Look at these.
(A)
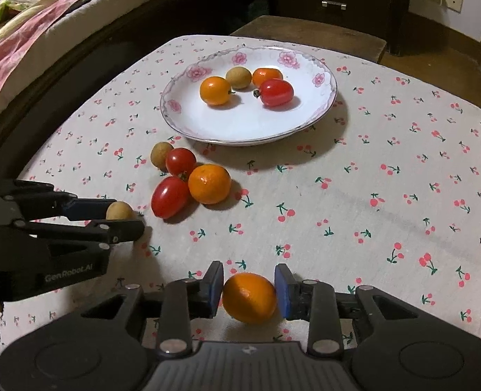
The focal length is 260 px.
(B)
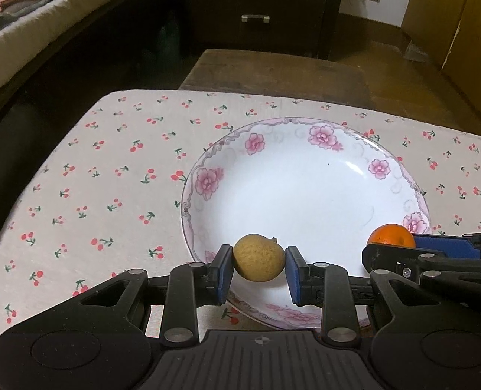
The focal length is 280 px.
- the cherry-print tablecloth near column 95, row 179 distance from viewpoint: 24.5 cm
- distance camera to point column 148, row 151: 27.1 cm
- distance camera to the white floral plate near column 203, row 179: 21.2 cm
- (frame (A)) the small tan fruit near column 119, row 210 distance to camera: 20.6 cm
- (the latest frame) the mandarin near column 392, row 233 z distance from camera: 15.4 cm
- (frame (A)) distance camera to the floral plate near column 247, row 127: 25.9 cm
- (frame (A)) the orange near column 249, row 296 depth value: 12.6 cm
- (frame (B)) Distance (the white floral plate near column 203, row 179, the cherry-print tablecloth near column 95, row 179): 11.7 cm
